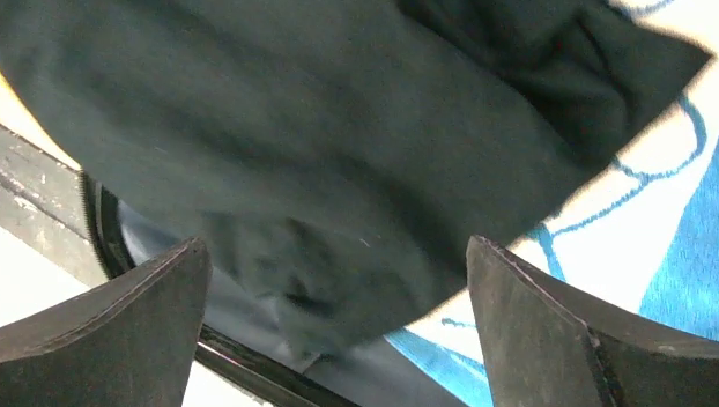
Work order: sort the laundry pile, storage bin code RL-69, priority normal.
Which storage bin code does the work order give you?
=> RL-69
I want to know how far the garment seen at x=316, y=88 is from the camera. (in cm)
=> 21.7 centimeters
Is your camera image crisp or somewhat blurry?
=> The image is somewhat blurry, with little fine detail visible in the fabric.
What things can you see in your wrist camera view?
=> A dark cloth, a blue-and-white patterned fabric, a grey item with black edging, and the two dark gripper fingers.
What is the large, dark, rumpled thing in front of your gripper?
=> A piece of dark cloth
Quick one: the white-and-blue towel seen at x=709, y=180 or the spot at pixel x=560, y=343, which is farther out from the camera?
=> the white-and-blue towel seen at x=709, y=180
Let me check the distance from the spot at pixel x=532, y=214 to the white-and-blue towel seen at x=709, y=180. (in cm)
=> 8.4 centimeters
